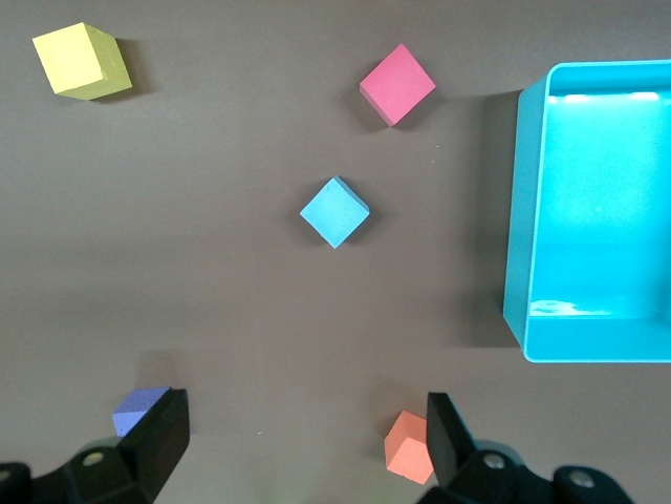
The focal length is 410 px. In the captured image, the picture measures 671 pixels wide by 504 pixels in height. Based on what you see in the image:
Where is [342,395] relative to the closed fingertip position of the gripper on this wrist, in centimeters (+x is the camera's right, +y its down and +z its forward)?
(1.7, 15.0, 43.8)

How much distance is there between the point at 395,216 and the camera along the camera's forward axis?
533 millimetres

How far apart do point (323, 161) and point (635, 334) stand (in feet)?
1.48

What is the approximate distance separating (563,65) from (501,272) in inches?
10.19

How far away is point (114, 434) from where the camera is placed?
0.64 meters

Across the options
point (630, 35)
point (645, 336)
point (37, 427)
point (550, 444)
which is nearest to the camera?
point (630, 35)

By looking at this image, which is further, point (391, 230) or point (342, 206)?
point (391, 230)

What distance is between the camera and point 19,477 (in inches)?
3.86

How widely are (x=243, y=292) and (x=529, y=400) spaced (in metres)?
0.44

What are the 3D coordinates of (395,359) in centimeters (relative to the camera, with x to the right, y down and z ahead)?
(8.3, 15.2, 58.3)

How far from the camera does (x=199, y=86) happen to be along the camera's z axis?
50.6cm

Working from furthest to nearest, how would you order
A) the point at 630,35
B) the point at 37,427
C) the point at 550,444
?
the point at 37,427 > the point at 550,444 > the point at 630,35

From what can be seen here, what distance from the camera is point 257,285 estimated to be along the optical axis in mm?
566

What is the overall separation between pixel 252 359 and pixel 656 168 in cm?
59.1

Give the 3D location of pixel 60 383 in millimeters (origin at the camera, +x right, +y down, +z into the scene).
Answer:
(-430, 201, 622)

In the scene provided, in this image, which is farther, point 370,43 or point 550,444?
point 550,444

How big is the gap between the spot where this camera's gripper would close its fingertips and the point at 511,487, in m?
0.09

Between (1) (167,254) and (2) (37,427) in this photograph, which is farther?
(2) (37,427)

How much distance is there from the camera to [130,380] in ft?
2.02

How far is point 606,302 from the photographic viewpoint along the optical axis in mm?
543

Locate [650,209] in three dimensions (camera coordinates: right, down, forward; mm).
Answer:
(397, -56, 510)

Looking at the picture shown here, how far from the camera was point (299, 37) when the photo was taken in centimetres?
48.6

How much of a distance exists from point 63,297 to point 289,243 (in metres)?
0.35

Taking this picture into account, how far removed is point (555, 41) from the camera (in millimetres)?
473

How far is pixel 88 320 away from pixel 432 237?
0.51 metres

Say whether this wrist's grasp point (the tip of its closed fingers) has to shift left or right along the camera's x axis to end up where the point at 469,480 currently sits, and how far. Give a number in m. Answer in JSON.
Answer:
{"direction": "right", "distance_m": 0.042}

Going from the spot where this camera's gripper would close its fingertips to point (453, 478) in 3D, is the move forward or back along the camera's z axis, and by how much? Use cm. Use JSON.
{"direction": "back", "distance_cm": 6.2}
